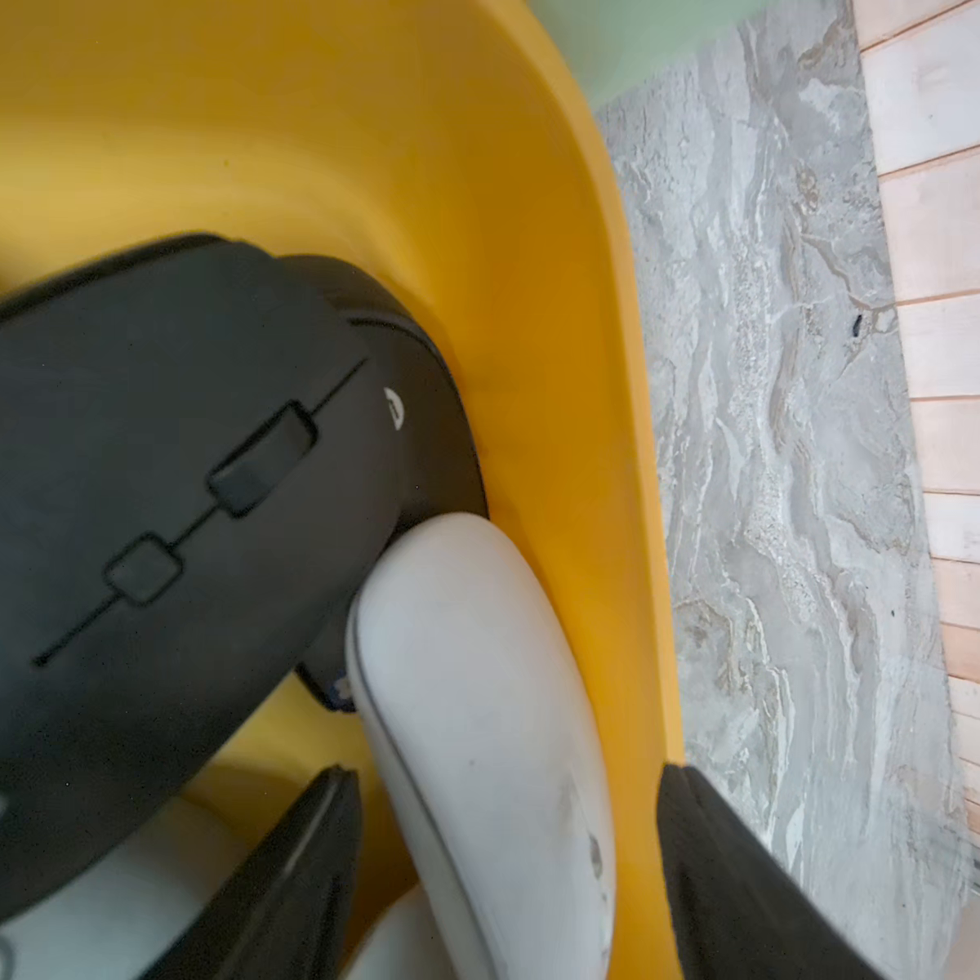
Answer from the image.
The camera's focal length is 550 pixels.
Query: Work out how much the end effector should move sideways and vertically to point at the black mouse located at (85,508). (in centimetres) No need to be exact. Positive means right and up.
Result: (-5, 6)
